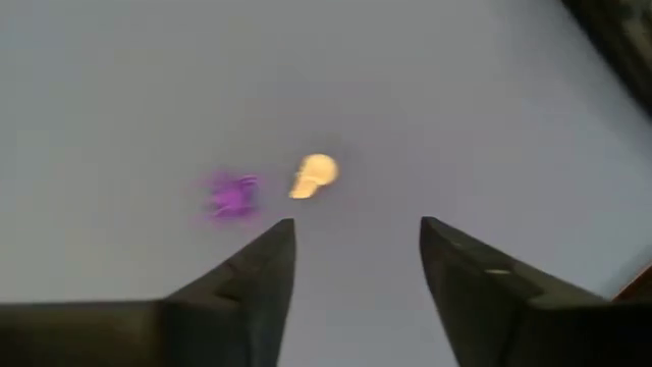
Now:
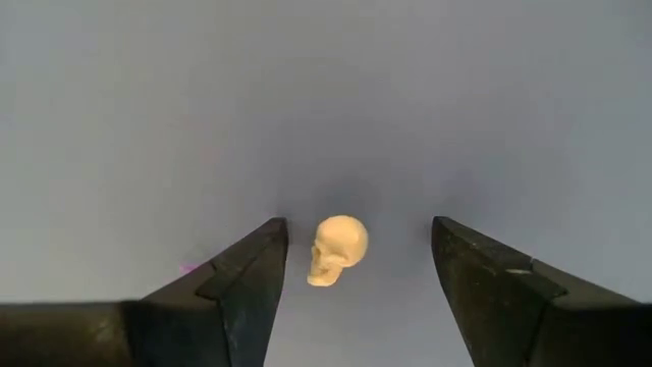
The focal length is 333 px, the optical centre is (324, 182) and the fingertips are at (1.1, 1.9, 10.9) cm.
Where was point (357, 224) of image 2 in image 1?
[331, 161]
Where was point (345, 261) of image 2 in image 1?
[320, 180]
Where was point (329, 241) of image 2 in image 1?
[308, 168]
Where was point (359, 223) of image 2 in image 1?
[332, 160]
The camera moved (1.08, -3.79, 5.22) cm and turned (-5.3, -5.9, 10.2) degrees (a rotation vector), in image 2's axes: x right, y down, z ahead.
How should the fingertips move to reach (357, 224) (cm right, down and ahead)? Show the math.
Match in image 1: (331, 161)
Lens distortion: small
With the camera's turn undone = (331, 161) rotated by (5.3, 5.9, -10.2) degrees = (359, 126)
Parallax in y = 126 - 224 = -98 px
Pixels from centre = 126 - 182 = -56 px
Depth = (focal length * move down - pixels from centre * move ahead) / parallax = (333 * (-3.79) - (-56) * 5.22) / (-98) = (-1262.07 - (-292.32)) / (-98) = -969.75 / (-98) = 9.9 cm
Right of the camera = (x - centre x) * depth / focal length = (357 - 324) * 9.9 / 333 = 1.0 cm
Down from the camera = (y - centre y) * depth / focal length = (224 - 182) * 9.9 / 333 = 1.2 cm
From the fingertips = (right, down, depth) - fingertips = (1.0, 1.2, 9.9) - (1.1, 1.9, 10.9) = (-0.1, -0.7, -1.0) cm
Would closing now pinch that exact spot? yes
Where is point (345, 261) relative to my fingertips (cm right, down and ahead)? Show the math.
Match in image 1: (320, 180)
Lens distortion: small
With the camera's turn undone = (320, 180) rotated by (5.3, 5.9, -10.2) degrees = (351, 147)
Parallax in y = 147 - 261 = -114 px
Pixels from centre = 147 - 182 = -35 px
Depth = (focal length * move down - pixels from centre * move ahead) / parallax = (333 * (-3.79) - (-35) * 5.22) / (-114) = (-1262.07 - (-182.7)) / (-114) = -1079.37 / (-114) = 9.5 cm
Right of the camera = (x - centre x) * depth / focal length = (345 - 324) * 9.5 / 333 = 0.6 cm
Down from the camera = (y - centre y) * depth / focal length = (261 - 182) * 9.5 / 333 = 2.3 cm
From the fingertips = (right, down, depth) - fingertips = (0.6, 2.3, 9.5) - (1.1, 1.9, 10.9) = (-0.5, 0.4, -1.4) cm
Would closing now pinch that exact spot? yes
